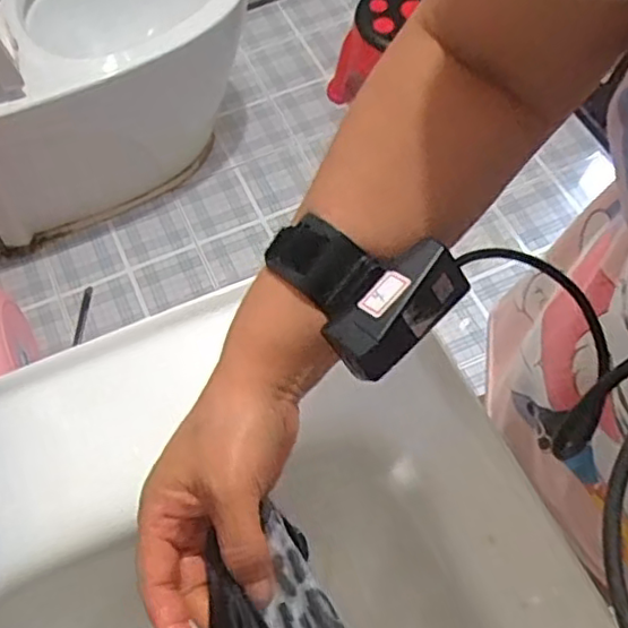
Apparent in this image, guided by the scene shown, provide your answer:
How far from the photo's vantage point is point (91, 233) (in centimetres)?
143.6

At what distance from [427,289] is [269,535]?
0.460 ft

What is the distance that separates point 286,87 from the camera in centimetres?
157.2

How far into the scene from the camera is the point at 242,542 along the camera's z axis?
1.014ft

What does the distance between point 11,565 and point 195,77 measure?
40.74 inches

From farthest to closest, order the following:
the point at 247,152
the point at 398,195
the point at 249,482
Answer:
1. the point at 247,152
2. the point at 398,195
3. the point at 249,482

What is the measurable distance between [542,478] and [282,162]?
38.68 inches

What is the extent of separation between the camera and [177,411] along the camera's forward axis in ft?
1.520

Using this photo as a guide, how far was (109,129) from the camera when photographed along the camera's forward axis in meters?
1.203

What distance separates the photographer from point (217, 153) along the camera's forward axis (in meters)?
1.490

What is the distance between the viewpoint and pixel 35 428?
1.425ft

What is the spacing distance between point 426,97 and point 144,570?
0.262 m

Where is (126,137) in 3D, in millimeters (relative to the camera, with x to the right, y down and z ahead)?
(-359, -334, 1260)

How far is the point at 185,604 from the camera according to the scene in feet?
1.076

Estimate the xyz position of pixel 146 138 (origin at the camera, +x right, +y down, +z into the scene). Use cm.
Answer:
(-33.1, -34.2, 130.3)

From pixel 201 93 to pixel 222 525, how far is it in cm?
116.0

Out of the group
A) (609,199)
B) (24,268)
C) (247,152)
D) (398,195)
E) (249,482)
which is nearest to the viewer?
(249,482)

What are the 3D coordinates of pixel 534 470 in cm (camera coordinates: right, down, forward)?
(21.2, 15.5, 72.0)

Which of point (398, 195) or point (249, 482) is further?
point (398, 195)

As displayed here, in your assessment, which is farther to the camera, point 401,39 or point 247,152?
point 247,152

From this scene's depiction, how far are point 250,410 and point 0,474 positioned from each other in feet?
0.665

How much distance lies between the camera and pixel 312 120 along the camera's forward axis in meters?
1.568
